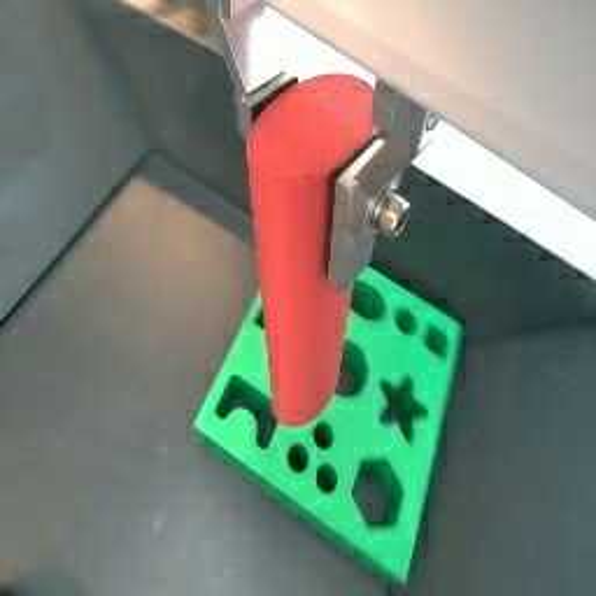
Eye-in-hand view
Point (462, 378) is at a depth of 44.6 centimeters.
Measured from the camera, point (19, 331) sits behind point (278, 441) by 6.5 centimeters.
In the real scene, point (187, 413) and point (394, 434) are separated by 23.1 centimeters, point to point.
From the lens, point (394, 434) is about 38.1 centimeters away.
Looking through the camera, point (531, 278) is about 38.5 centimeters away.
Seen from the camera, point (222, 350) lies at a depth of 45.1 centimeters.
